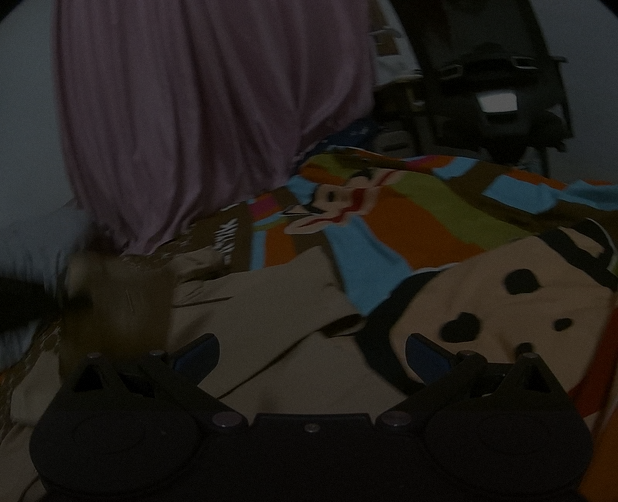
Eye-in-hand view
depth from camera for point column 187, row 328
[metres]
0.37 metres
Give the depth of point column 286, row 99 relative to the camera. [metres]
1.16 metres
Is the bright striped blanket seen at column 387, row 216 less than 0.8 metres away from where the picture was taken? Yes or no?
yes
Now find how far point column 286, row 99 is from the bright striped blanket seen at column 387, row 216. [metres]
1.02 metres
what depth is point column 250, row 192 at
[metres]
1.24 metres
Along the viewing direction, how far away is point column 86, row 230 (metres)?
0.87 metres
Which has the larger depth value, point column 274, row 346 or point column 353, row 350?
point column 274, row 346
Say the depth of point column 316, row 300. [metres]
0.32 metres
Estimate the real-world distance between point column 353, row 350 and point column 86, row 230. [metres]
1.15 metres
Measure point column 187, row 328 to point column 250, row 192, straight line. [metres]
0.97 metres
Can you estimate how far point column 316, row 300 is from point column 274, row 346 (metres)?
0.08 metres
